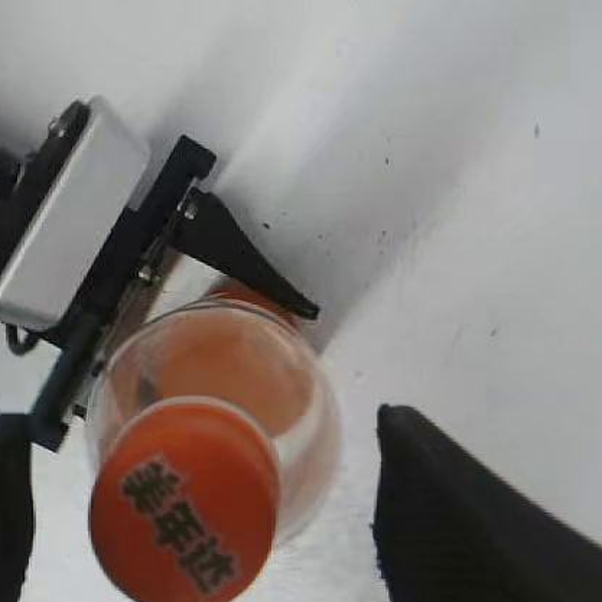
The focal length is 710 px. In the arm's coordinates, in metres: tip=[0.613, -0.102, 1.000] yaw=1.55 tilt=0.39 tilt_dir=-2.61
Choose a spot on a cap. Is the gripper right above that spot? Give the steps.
Cap: at (182, 505)
Going straight down, the gripper lands at: (206, 468)
Error right in the picture ~ -0.001 m
Error up in the picture ~ -0.001 m
Picture right, in the arm's axes = (cos(yaw), sin(yaw)) = (cos(1.55), sin(1.55)) = (0.021, 1.000)
Picture up, in the arm's axes = (-sin(yaw), cos(yaw)) = (-1.000, 0.021)
Move = error right * picture right + error up * picture up = -0.001 * (0.021, 1.000) + (-0.001) * (-1.000, 0.021) = (0.001, -0.001) m
Target = tip + move = (0.613, -0.102) + (0.001, -0.001) = (0.614, -0.103) m
Length of the move = sqrt(0.001**2 + (-0.001)**2) = 0.001 m
Lined up (within 0.02 m)? 0.001 < 0.02, so yes
